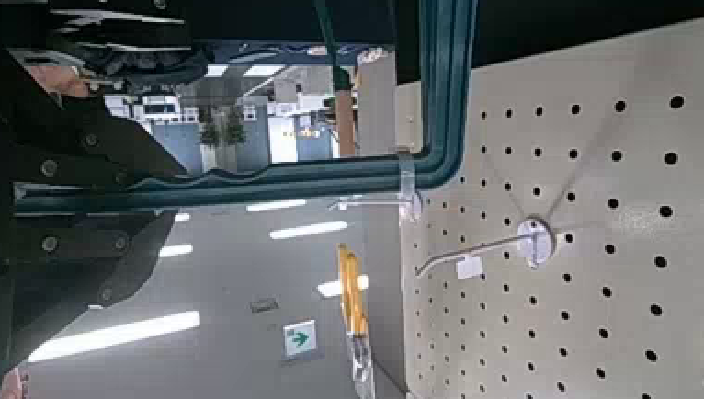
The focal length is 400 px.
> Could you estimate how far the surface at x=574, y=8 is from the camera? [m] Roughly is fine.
0.27 m
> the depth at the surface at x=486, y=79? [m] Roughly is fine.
0.33 m
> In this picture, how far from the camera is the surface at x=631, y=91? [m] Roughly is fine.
0.22 m
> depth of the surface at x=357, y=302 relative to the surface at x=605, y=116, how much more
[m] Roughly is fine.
0.18 m
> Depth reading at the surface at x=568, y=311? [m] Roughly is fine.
0.28 m
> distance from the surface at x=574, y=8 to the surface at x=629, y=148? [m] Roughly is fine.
0.11 m
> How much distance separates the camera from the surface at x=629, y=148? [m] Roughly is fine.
0.23 m
